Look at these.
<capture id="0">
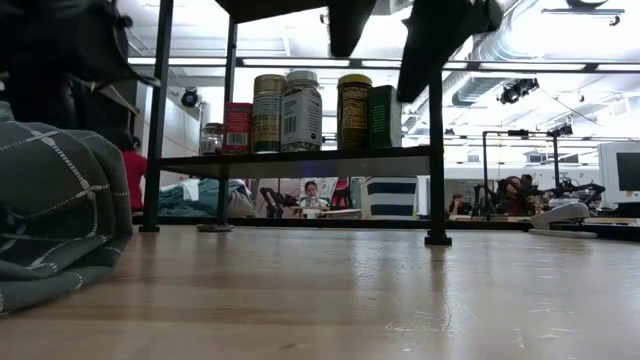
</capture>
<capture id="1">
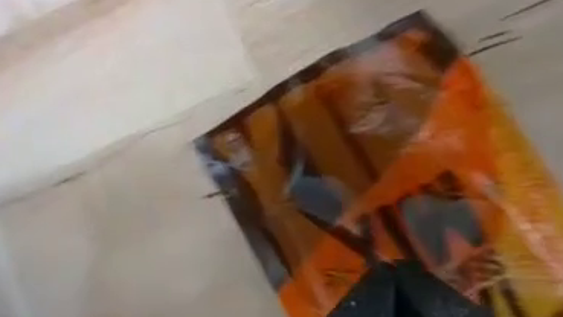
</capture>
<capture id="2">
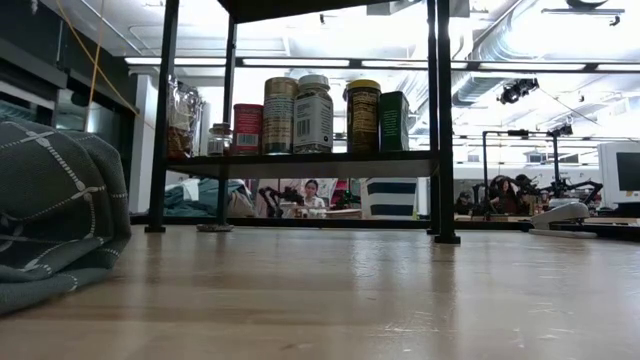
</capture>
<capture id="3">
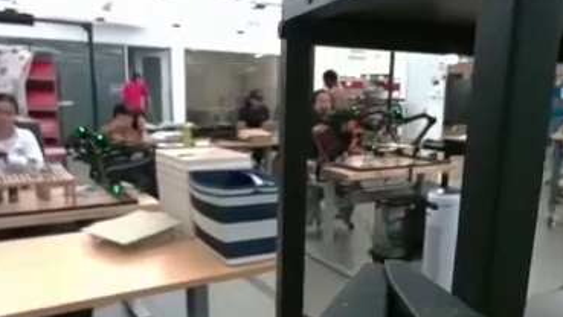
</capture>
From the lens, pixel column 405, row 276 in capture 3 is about 90 millimetres away.
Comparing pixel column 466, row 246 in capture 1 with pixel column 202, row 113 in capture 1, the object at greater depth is pixel column 202, row 113 in capture 1.
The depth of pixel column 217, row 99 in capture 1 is 142 millimetres.
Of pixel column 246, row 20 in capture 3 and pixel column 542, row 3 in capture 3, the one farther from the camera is pixel column 246, row 20 in capture 3.
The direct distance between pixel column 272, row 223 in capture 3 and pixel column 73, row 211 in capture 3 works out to 1318 millimetres.
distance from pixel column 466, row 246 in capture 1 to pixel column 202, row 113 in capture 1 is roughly 80 millimetres
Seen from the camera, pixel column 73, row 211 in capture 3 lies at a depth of 2608 millimetres.
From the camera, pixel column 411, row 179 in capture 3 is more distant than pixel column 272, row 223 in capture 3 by 1682 millimetres.
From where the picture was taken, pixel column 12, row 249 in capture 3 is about 1964 millimetres away.
